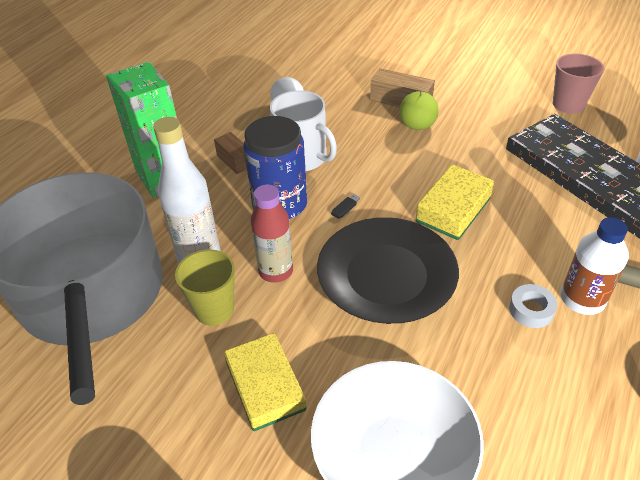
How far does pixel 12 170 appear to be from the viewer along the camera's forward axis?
1.029 meters

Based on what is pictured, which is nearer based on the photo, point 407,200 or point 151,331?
point 151,331

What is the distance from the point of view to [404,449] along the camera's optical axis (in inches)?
26.55

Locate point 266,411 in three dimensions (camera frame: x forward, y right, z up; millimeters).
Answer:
(687, -58, -187)

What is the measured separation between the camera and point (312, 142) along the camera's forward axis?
97.0 cm

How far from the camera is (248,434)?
696 millimetres

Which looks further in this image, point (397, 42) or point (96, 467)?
point (397, 42)

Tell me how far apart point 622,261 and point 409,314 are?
0.835 ft

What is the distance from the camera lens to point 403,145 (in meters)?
1.044

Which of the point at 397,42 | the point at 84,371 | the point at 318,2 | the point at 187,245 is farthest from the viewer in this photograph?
the point at 318,2

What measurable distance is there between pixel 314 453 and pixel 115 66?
0.916m

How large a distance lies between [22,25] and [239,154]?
0.734 metres

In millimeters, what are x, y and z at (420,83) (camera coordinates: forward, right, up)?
(1093, 174, 271)

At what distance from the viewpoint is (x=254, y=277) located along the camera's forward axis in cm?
85.4

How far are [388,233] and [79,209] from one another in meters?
0.433

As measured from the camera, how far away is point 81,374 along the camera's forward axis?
1.936 ft

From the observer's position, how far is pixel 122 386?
0.743 metres
